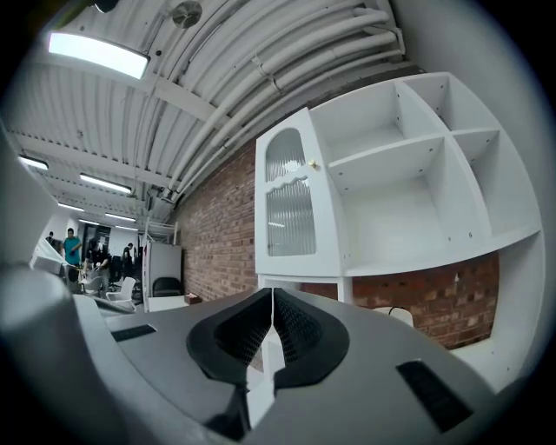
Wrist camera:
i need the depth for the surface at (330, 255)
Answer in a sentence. Seen from the camera, the surface at (330, 255) lies at a depth of 0.315 m.
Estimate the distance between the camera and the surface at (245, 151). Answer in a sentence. From the lens, the surface at (245, 151) is about 1.298 m away.
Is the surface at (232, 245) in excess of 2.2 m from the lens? No
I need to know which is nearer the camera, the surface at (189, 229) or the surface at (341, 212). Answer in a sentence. Looking at the surface at (189, 229) and the surface at (341, 212), the camera sits closer to the surface at (341, 212).
